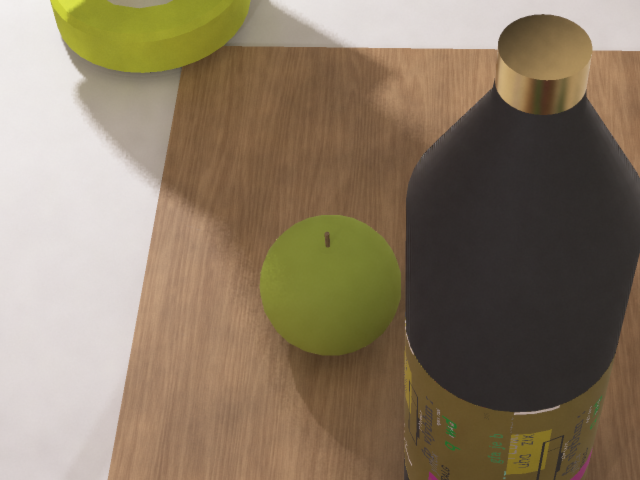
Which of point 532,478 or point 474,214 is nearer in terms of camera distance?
point 474,214

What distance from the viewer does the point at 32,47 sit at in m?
0.88

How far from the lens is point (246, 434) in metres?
0.69

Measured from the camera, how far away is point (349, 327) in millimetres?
675

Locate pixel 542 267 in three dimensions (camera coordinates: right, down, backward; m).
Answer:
(0.076, 0.009, -0.450)

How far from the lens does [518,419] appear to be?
1.709 ft

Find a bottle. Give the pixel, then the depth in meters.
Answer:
(517, 270), 0.451 meters

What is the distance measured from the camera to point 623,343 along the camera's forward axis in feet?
2.35

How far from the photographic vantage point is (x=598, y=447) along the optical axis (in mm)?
678

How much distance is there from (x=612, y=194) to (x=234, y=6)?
0.46 metres

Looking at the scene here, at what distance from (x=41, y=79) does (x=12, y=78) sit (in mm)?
20

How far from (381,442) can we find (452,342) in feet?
0.67

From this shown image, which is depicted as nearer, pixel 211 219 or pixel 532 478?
pixel 532 478

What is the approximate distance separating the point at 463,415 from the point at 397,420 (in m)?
0.17

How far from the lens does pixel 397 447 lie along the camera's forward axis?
683 millimetres

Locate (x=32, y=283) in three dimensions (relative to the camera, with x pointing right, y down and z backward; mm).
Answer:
(-167, 25, -763)

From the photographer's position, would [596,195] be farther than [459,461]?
No

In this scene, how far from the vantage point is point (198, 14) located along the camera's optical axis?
0.84 meters
